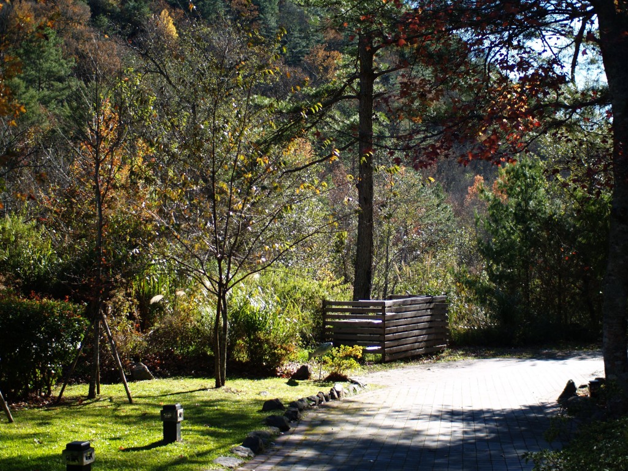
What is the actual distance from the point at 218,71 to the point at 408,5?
3.59 meters

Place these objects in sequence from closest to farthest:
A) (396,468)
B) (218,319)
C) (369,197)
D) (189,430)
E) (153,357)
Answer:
(396,468), (189,430), (218,319), (153,357), (369,197)

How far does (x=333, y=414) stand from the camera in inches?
293

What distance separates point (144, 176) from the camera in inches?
347

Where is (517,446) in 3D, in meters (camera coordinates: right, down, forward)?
(2.12, 2.20, 6.14)

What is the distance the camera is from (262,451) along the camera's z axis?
576 cm

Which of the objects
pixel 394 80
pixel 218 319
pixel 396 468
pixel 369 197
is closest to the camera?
pixel 396 468

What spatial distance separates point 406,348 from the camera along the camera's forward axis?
44.3 ft

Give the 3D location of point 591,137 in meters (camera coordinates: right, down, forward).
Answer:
(5.71, -2.03, 12.13)

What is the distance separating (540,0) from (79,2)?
34.3 meters

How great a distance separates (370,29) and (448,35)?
3.31 m

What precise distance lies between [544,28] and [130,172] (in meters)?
6.52

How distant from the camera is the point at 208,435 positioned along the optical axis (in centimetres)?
625

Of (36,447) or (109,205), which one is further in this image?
(109,205)

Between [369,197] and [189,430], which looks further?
[369,197]

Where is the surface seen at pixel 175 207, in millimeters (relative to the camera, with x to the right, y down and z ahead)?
(-2133, -428, 9047)

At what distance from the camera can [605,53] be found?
7.30m

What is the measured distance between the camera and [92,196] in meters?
12.7

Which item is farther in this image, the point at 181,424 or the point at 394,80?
the point at 394,80

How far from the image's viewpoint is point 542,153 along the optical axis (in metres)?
17.6

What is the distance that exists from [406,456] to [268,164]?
4760 mm

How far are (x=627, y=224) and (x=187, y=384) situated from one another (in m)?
6.78

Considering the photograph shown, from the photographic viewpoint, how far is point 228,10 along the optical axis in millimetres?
34094
